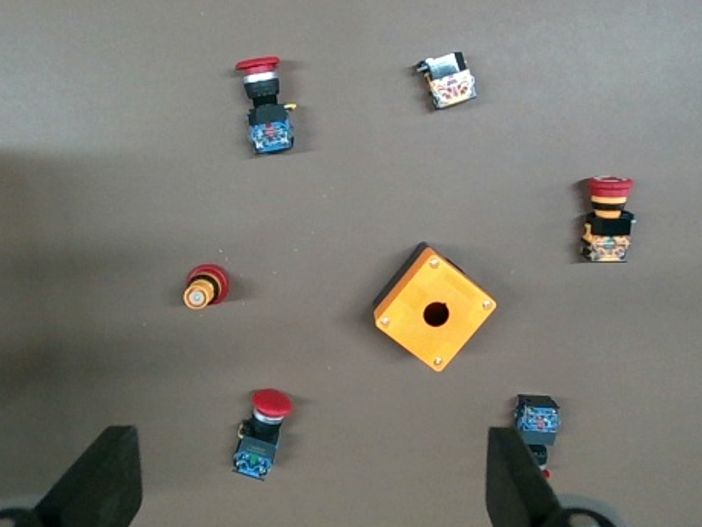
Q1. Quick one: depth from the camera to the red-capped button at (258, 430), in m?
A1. 0.549 m

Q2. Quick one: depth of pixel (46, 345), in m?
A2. 0.557 m

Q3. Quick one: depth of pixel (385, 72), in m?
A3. 0.507 m

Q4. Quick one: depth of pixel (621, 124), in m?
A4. 0.520 m

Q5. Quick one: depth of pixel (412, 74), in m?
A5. 0.508 m

